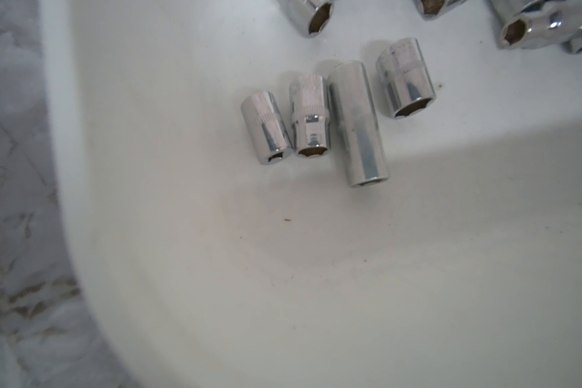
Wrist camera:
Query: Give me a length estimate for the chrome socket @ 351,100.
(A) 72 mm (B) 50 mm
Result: B
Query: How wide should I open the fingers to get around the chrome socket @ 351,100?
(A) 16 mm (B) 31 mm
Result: A
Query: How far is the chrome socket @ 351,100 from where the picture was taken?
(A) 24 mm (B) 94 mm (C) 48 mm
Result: B
